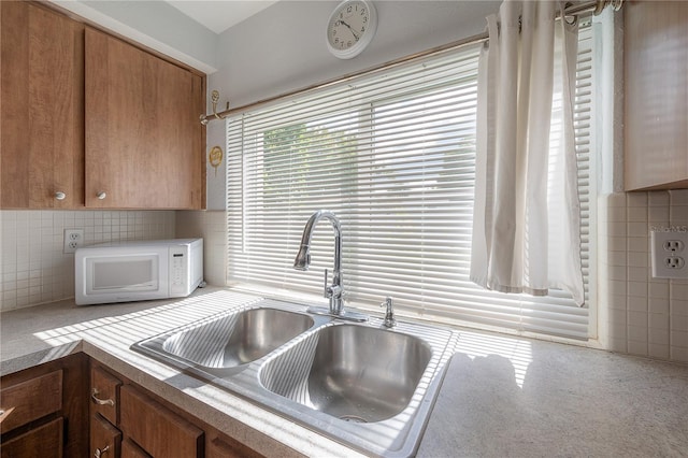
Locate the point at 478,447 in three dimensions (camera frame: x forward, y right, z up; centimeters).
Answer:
(49, 23, -37)

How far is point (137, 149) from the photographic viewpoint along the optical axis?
1.44m

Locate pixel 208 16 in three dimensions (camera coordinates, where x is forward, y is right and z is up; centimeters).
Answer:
(161, -76, 118)

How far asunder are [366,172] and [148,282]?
3.85 feet

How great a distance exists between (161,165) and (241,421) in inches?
57.2

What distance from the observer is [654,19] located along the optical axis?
65cm

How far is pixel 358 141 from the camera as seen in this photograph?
4.28 feet

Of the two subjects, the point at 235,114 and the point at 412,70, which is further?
the point at 235,114

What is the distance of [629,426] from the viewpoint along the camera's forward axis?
0.55 m

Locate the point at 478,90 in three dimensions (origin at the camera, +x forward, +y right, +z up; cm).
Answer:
(96, 45, 46)

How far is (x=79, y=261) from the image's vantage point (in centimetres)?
128

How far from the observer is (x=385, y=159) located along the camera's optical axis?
1225 millimetres

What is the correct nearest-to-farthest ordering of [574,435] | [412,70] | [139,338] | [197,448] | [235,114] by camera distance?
[574,435]
[197,448]
[139,338]
[412,70]
[235,114]

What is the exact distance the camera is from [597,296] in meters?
0.92

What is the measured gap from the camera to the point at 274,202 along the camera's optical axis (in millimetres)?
1560

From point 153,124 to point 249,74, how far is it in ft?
1.89

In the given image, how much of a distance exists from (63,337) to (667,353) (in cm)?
186

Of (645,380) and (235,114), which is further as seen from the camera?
(235,114)

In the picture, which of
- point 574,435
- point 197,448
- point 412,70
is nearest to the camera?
point 574,435

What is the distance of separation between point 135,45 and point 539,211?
1.92 m

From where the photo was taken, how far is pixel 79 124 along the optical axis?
1254 millimetres

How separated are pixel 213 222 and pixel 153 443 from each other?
1.24m
